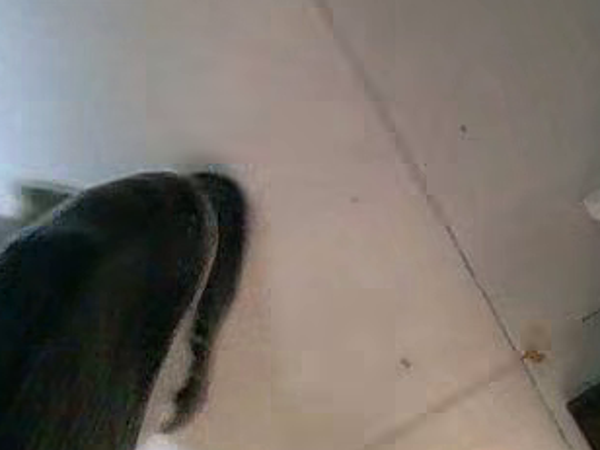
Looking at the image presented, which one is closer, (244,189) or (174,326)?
(174,326)

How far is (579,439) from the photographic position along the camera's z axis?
591 mm

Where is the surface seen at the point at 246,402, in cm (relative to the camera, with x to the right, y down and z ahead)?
(-3.7, 12.8, 60.5)

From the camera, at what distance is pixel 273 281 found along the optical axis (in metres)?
0.587

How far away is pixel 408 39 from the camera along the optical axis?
54.8 centimetres

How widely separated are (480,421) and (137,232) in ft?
1.822

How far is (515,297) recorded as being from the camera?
578mm

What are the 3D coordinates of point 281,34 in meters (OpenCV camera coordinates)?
(-0.013, -0.135, 0.554)

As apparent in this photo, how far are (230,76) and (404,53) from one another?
0.408 ft

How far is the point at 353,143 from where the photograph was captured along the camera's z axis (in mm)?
565

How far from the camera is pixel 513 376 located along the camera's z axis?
0.589 metres

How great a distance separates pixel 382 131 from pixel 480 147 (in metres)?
0.072

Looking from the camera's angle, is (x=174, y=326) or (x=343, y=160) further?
(x=343, y=160)

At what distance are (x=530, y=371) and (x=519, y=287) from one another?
64 millimetres

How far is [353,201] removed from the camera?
57.3 cm

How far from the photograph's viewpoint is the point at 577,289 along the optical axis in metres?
0.573

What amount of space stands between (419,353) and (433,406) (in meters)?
0.041

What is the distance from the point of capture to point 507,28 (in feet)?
1.776

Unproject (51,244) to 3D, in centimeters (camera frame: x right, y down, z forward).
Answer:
(-2.2, 0.2, 7.6)

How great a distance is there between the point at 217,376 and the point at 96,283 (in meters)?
0.538

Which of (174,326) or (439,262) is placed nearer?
(174,326)
